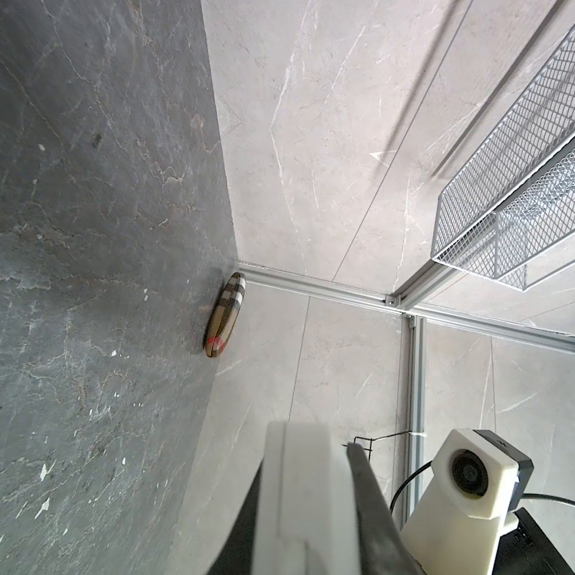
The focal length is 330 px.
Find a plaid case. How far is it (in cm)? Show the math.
Location: (232, 293)
Edges: (211, 357), (238, 272)
Span in the image = sqrt((238 - 211)^2 + (357 - 272)^2) = 89 px
Real span ≈ 15.0 cm
Distance from the camera = focal length * real span / span in the image = 330 * 15.0 / 89 = 55.6 cm
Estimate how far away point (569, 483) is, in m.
0.80
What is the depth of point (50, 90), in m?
0.14
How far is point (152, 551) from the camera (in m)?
0.47
